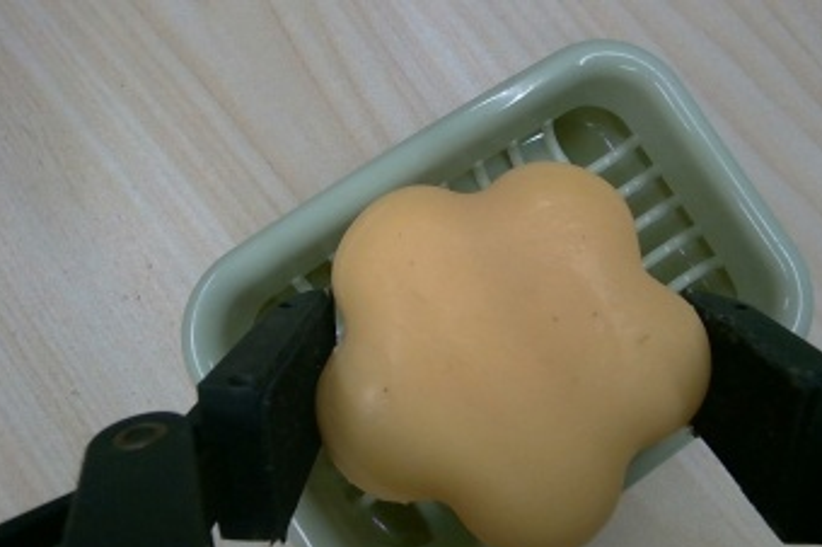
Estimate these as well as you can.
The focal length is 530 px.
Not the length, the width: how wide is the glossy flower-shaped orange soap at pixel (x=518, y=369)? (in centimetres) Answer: Around 5.7 centimeters.
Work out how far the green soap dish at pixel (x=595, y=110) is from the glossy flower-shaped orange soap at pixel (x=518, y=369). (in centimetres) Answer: Around 8.2 centimeters.
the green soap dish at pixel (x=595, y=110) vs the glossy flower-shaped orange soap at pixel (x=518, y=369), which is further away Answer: The green soap dish.
